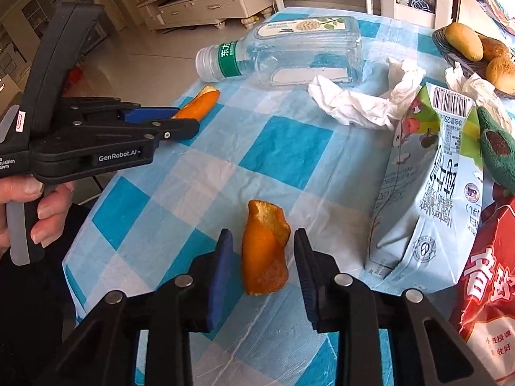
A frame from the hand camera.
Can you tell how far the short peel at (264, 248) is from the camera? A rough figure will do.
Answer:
about 12 cm
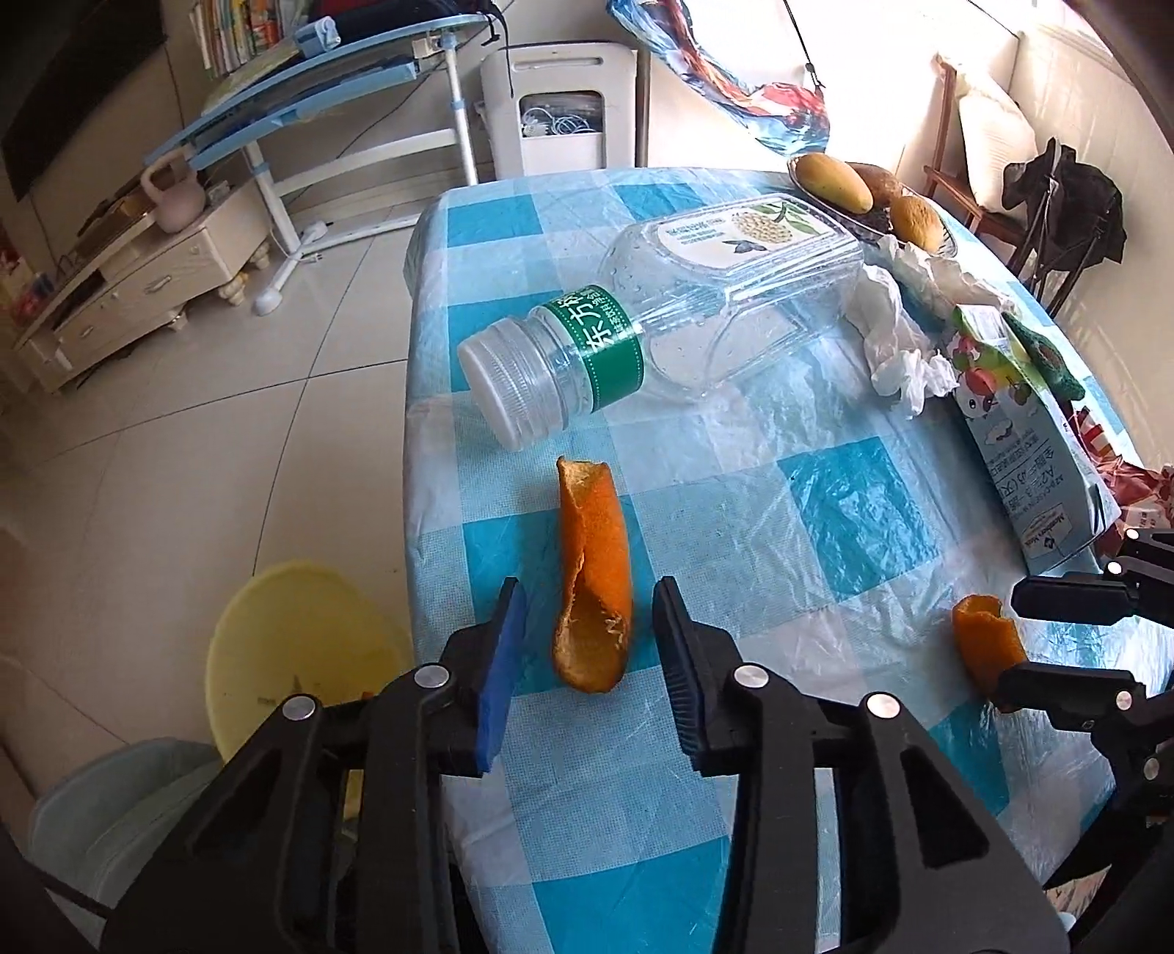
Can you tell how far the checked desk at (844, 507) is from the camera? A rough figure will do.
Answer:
about 14 cm
